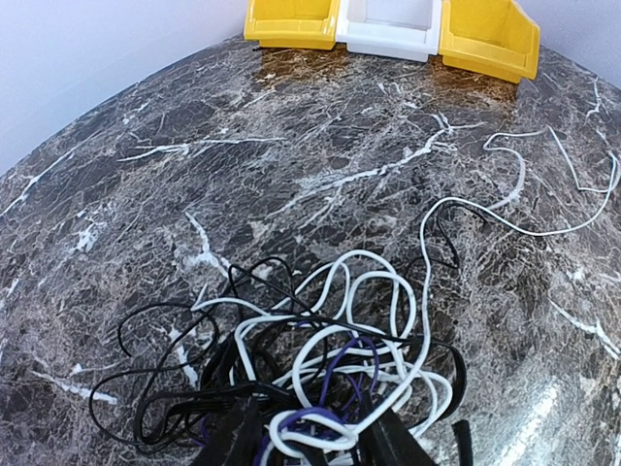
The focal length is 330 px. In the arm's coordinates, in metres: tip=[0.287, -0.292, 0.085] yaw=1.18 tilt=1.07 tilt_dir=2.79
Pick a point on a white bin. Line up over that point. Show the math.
White bin: pixel (386, 28)
Spot straight below the gripper: (318, 427)
Gap right in the image ≈ 0.093 m
Gap up in the image ≈ 0.373 m
Image right, in the arm's axes = (cos(yaw), sin(yaw)) = (cos(1.18), sin(1.18)) = (0.381, 0.925)
Image up, in the arm's axes = (-sin(yaw), cos(yaw)) = (-0.925, 0.381)
Move = gap right * image right + gap up * image up = 0.093 * (0.381, 0.925) + 0.373 * (-0.925, 0.381) = (-0.310, 0.228) m
Goal = tip + move = (0.287, -0.292) + (-0.310, 0.228) = (-0.023, -0.064) m
Length of the move = sqrt((-0.310)^2 + 0.228^2) = 0.385 m
Lined up before the move (within 0.02 m)? 0.385 >= 0.02, so no
